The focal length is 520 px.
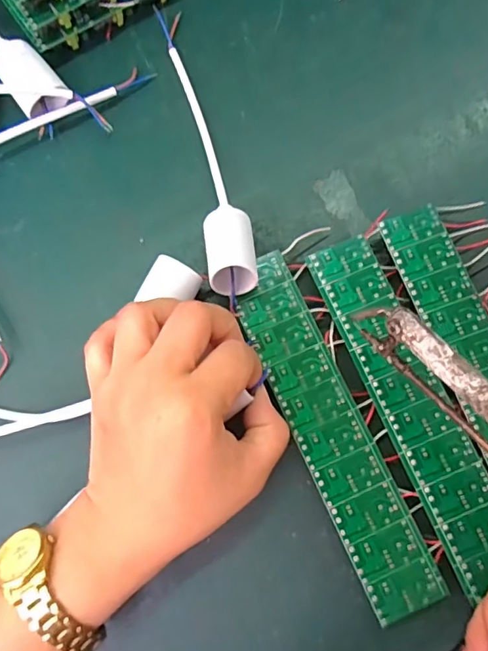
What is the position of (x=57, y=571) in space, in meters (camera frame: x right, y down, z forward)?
(-0.082, 0.108, 0.227)

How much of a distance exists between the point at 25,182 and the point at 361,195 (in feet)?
0.698

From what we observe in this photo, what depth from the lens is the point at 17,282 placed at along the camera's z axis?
315mm

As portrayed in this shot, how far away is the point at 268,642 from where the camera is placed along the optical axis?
26.3cm

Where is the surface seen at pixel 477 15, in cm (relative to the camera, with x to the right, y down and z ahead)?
(16.3, -21.7, 36.5)

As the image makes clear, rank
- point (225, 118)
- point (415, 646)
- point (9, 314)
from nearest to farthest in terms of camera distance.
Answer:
1. point (415, 646)
2. point (9, 314)
3. point (225, 118)

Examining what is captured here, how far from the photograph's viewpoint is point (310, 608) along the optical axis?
0.876ft

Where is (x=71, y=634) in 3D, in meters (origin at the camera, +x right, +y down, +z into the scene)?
(-0.075, 0.134, 0.224)

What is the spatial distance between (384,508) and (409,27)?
0.319 meters

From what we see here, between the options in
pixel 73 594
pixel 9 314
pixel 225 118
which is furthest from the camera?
pixel 225 118

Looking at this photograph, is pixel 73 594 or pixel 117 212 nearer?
pixel 73 594

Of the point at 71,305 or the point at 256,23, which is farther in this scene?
the point at 256,23

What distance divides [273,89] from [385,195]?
0.344 feet

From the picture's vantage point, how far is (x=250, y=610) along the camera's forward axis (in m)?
0.268

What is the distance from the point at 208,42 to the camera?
1.172ft

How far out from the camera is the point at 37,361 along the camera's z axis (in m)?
0.305

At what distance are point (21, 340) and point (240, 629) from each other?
0.659 feet

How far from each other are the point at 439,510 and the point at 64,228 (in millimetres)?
270

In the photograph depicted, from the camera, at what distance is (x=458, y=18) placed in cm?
36.3

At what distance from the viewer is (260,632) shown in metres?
0.265

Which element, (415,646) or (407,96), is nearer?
(415,646)

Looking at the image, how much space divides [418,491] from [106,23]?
35.3cm

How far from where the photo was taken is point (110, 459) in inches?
9.47
